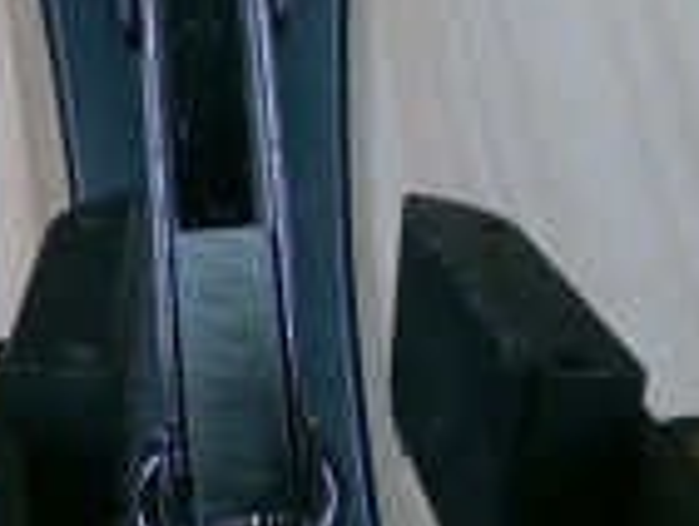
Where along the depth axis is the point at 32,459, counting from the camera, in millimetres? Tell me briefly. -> From where the picture was taken, the point at 32,459 is about 74 mm away.
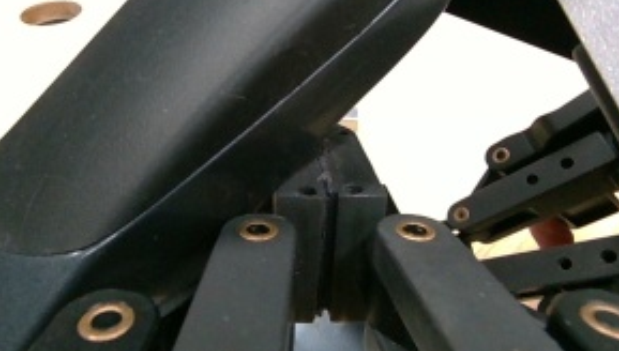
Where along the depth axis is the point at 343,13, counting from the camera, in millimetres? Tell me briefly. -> From where the picture was taken, the point at 343,13 is about 76 mm away.
